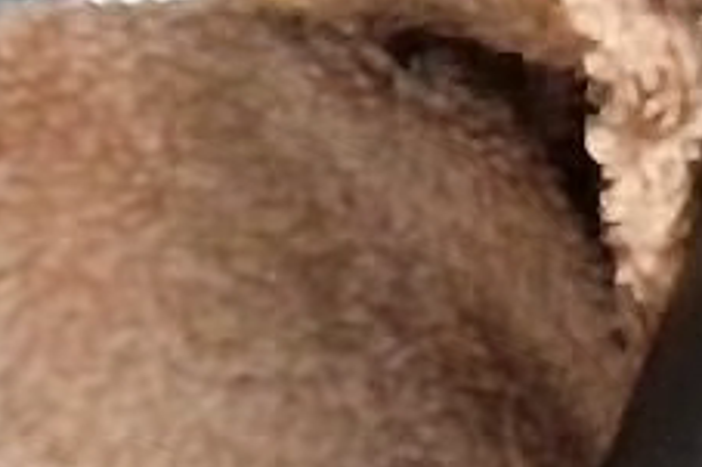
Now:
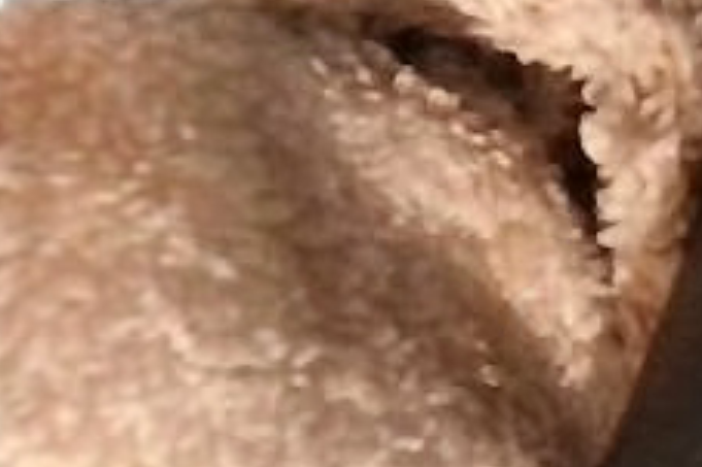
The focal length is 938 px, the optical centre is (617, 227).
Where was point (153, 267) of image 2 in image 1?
moved
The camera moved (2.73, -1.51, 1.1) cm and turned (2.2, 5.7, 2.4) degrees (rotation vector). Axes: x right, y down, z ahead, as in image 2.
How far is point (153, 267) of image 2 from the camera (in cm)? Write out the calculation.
Match in image 1: it moved, so can't triangulate
Estimated depth ≈ 7.8 cm
